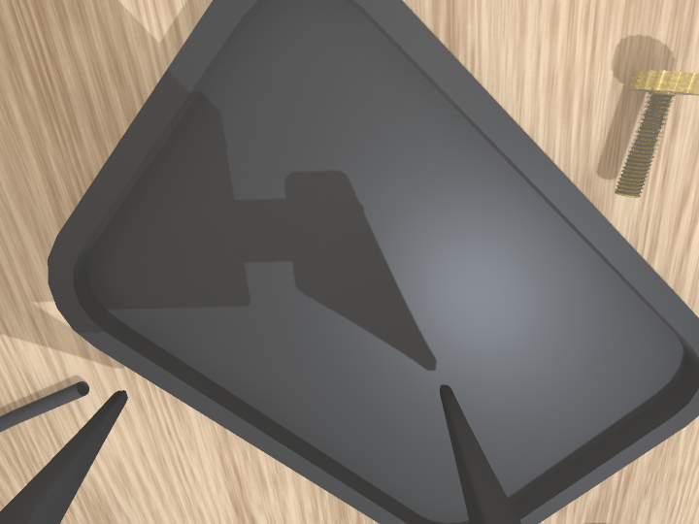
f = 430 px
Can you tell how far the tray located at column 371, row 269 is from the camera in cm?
Approx. 12.1 cm
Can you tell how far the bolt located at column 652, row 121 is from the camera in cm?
Approx. 10.1 cm
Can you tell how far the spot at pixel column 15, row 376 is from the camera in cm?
Approx. 13.8 cm
